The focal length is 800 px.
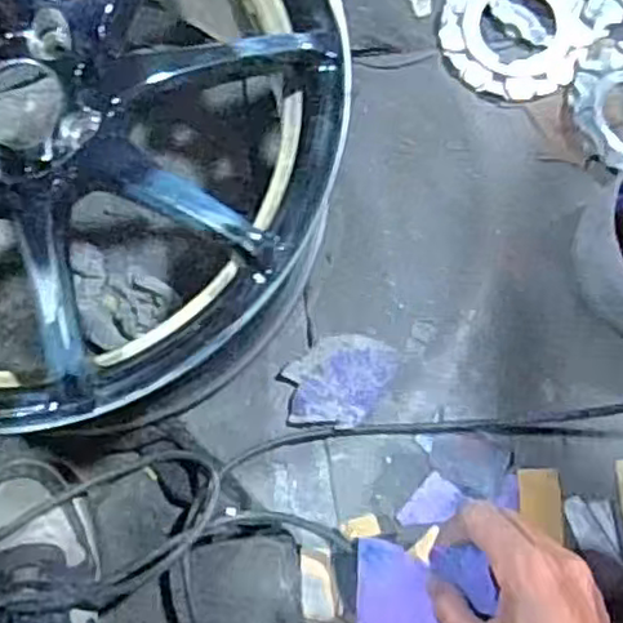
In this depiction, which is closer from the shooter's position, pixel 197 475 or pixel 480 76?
pixel 197 475

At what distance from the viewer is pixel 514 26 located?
74.5 centimetres

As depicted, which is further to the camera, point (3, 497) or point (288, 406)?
point (288, 406)

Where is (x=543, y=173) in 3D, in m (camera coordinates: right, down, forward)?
(0.206, -0.124, 0.735)

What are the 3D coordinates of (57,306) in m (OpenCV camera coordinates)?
(-0.150, -0.003, 0.461)

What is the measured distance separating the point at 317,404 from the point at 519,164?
282 mm

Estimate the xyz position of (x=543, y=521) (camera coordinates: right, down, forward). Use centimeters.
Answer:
(18.9, 17.2, 68.6)

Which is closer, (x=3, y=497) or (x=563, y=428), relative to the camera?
(x=3, y=497)

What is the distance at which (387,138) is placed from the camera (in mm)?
722

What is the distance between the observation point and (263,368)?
2.230 feet

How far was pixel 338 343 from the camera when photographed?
27.30 inches

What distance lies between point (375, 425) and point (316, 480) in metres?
0.068

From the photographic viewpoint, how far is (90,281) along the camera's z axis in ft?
2.185

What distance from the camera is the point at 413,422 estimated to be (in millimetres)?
693

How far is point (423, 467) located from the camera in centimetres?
68.8

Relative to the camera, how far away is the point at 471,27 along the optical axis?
2.441ft

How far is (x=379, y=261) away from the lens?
2.327 ft

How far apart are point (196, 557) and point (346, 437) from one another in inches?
6.19

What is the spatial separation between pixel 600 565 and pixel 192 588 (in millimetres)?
330

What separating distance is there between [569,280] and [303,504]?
29.9 cm

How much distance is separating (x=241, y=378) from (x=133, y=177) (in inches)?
9.35
